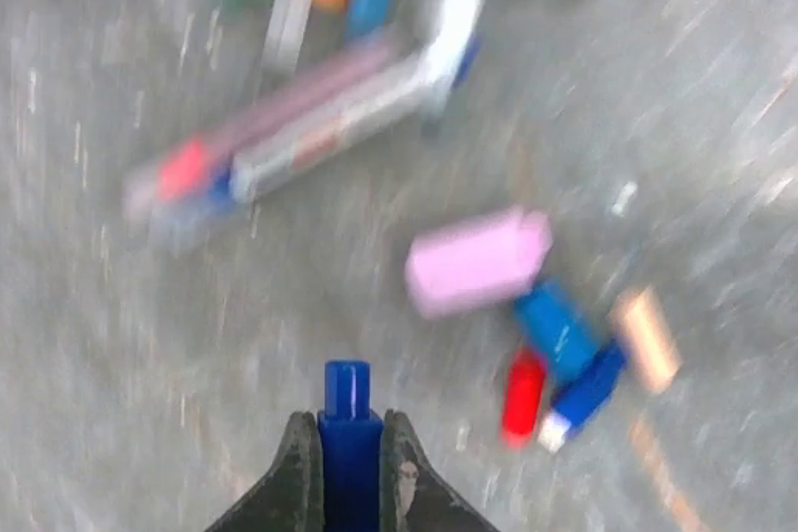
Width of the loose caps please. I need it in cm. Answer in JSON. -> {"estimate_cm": 2.0}
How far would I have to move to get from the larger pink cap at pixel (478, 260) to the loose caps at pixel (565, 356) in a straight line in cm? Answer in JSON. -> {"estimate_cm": 4.4}
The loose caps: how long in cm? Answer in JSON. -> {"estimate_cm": 3.1}
